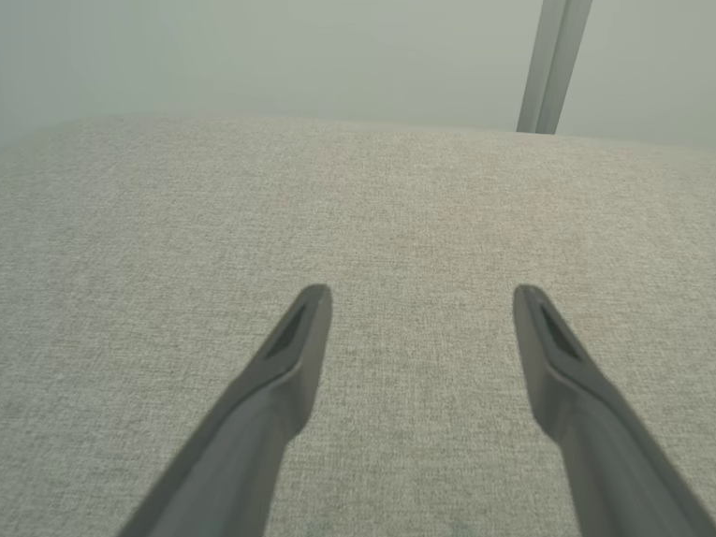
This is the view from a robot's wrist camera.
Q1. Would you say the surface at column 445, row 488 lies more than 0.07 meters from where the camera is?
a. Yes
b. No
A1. a.

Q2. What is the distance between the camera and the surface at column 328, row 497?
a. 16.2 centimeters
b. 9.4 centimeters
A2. a.

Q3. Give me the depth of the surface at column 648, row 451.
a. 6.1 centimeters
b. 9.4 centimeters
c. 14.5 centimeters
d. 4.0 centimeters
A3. a.

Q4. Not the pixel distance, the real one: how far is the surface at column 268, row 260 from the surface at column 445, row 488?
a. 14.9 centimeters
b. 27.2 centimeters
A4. a.

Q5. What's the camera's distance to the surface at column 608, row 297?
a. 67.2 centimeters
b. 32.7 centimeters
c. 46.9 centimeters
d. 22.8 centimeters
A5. d.

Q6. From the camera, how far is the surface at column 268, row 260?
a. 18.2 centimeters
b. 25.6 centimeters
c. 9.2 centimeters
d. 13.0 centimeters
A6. b.

